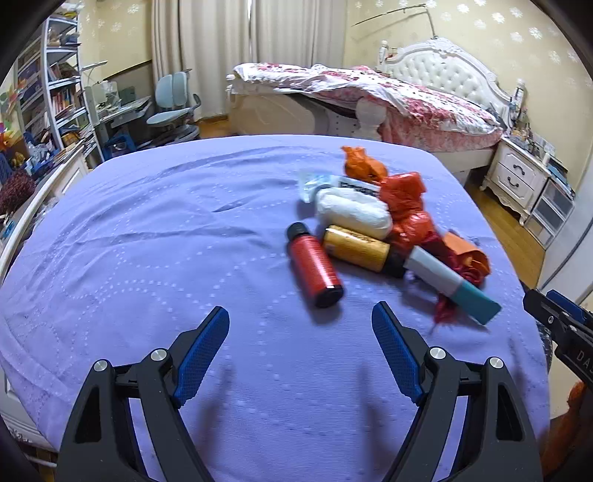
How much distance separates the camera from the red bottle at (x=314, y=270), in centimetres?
15.2 centimetres
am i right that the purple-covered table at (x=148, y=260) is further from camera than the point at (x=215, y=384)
Yes
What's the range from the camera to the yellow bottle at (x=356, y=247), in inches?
6.5 inches
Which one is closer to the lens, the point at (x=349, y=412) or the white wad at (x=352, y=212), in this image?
The point at (x=349, y=412)
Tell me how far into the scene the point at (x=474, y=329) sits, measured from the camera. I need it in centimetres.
13.2 centimetres
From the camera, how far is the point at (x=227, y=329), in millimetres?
114 millimetres
